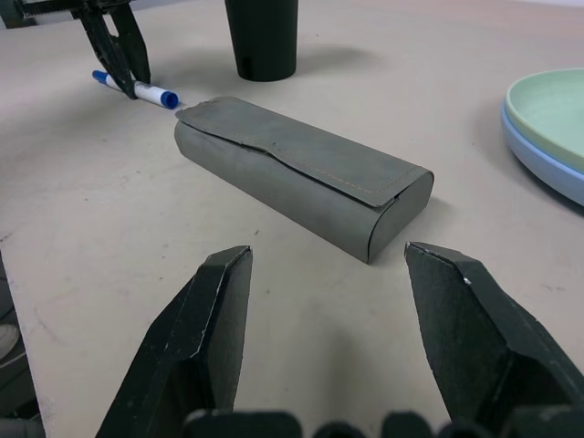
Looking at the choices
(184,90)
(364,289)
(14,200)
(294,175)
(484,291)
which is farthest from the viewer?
(184,90)

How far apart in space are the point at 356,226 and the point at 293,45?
0.24 meters

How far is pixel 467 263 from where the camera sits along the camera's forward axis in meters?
0.08

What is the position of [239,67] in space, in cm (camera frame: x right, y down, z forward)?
(-4.7, -14.5, 33.6)

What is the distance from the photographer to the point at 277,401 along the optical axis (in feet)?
0.38

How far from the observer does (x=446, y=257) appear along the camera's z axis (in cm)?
8.1

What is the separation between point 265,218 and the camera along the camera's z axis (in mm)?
188

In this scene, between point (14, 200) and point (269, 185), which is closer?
point (269, 185)

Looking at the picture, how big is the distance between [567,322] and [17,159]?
323 millimetres

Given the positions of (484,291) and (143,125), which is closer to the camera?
(484,291)

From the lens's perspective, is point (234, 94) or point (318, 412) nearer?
point (318, 412)

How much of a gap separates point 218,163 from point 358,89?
16.1 cm

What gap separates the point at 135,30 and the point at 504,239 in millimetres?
318

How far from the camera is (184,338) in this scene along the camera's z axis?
63 mm

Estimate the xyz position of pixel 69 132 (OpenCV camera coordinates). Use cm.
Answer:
(-16.8, -6.8, 27.1)

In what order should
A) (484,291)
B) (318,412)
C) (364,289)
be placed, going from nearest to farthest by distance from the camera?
(484,291) < (318,412) < (364,289)

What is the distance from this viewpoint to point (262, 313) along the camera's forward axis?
142mm

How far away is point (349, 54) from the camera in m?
0.38

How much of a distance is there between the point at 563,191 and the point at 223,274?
0.18 m

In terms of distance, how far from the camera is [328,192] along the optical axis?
159 mm

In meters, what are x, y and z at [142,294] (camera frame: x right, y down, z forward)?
(-0.062, 0.031, 0.152)

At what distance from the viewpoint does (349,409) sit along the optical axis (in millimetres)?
114

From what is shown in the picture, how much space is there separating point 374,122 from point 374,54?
0.17 meters
